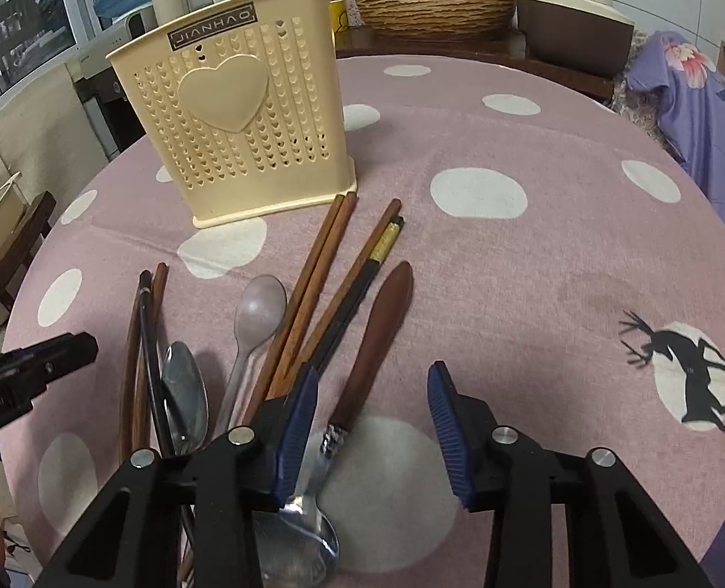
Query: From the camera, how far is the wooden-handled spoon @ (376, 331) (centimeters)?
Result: 16.0 cm
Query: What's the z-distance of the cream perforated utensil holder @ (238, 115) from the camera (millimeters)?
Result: 178 mm
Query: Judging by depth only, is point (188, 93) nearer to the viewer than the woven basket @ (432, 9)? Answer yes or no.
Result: yes
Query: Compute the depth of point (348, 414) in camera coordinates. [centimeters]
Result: 14.1 cm
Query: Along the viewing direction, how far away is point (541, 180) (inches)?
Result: 9.0 in
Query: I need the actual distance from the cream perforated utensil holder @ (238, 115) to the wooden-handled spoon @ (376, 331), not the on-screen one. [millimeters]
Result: 152 mm
